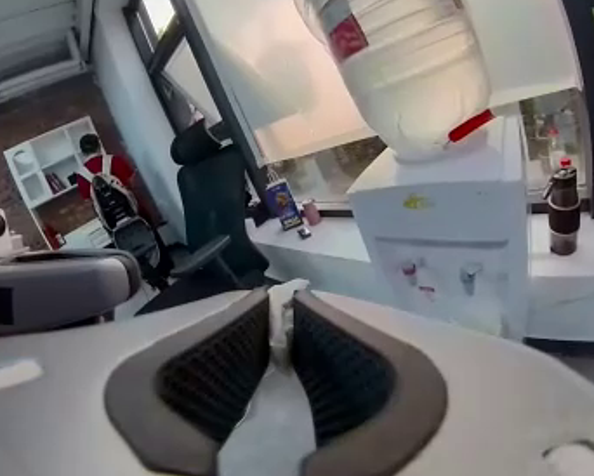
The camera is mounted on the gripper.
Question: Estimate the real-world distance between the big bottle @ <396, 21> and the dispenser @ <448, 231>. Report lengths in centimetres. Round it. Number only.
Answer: 32

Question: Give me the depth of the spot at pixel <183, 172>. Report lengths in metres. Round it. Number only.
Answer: 1.30

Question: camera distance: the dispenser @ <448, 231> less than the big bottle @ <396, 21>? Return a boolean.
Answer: false

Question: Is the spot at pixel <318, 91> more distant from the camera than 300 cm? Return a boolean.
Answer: false

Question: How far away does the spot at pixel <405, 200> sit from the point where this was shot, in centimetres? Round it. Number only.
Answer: 41

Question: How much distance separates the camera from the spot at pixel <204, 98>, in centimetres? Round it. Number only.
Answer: 171

